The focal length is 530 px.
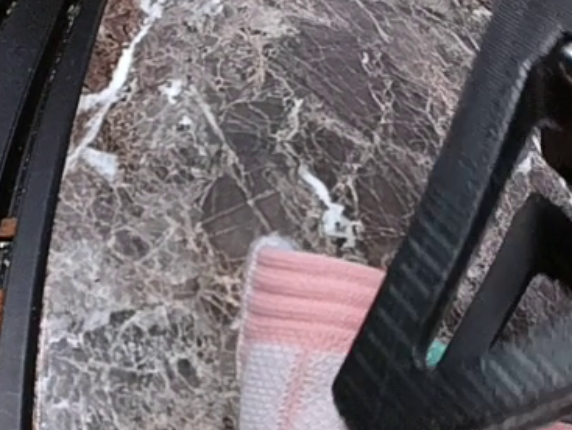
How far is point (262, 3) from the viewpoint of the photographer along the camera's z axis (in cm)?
23.3

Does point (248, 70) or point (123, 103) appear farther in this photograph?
point (248, 70)

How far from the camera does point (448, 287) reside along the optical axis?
0.248 ft

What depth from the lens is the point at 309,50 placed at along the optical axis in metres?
0.22

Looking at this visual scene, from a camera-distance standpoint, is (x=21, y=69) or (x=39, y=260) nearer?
(x=39, y=260)

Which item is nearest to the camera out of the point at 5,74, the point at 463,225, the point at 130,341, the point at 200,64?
the point at 463,225

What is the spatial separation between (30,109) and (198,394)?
116 millimetres

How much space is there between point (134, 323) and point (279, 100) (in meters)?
0.10

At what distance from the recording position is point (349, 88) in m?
0.21

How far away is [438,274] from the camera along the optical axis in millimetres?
76

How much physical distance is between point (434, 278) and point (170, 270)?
85mm

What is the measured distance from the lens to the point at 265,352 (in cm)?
9.7

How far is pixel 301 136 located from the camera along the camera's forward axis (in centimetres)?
18.5

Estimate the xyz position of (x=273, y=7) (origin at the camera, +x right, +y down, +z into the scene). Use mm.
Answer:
(-7, -96, 234)

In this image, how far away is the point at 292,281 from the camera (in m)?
0.11

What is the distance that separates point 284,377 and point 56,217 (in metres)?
0.09

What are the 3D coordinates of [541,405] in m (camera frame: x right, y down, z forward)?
(0.033, 0.025, 0.061)

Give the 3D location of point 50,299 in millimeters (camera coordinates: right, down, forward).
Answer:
(-62, 21, 129)

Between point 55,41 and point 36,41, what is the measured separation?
0.033 ft

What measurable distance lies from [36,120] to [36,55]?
0.096 ft

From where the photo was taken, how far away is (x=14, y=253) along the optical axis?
13.4 centimetres

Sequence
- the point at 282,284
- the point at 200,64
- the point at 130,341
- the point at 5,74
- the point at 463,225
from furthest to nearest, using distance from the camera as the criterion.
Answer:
1. the point at 200,64
2. the point at 5,74
3. the point at 130,341
4. the point at 282,284
5. the point at 463,225
